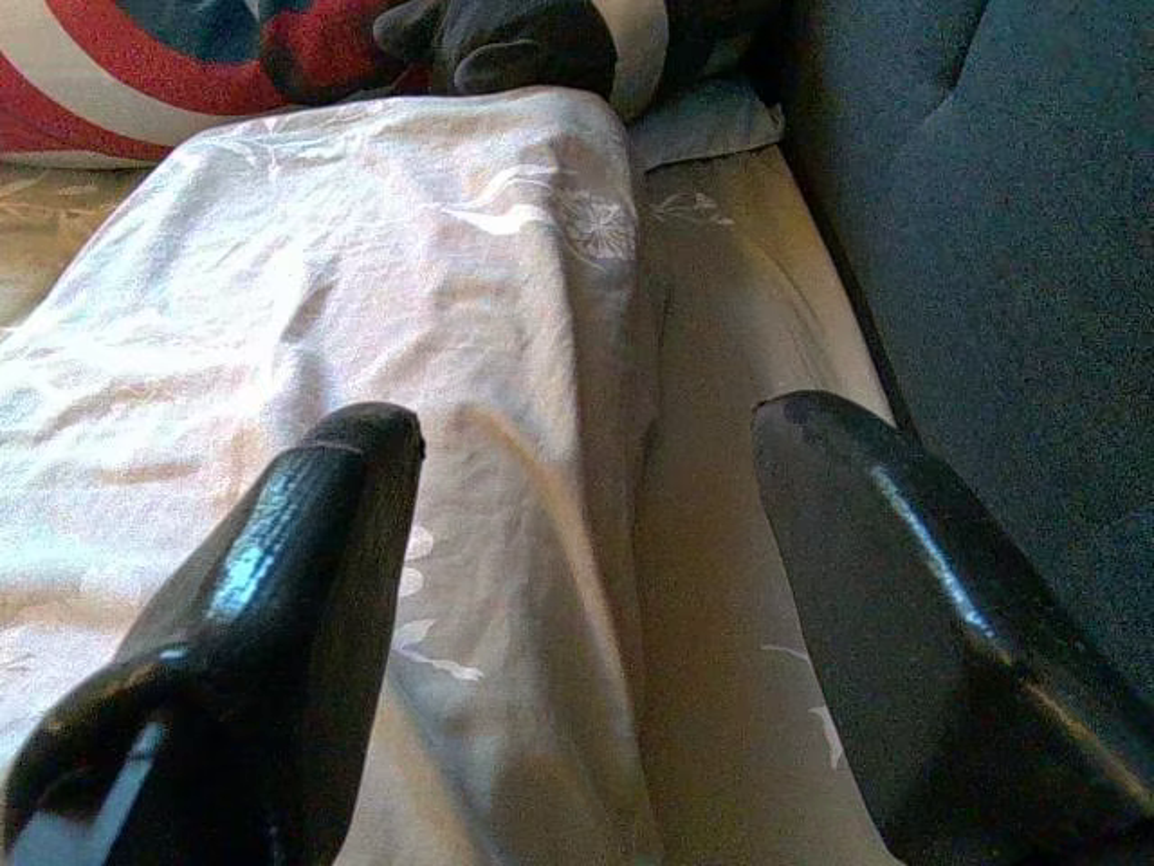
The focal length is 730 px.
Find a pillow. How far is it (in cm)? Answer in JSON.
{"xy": [622, 49], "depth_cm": 54.1}
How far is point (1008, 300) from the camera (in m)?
0.33
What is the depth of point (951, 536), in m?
0.06
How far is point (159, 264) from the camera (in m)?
0.44
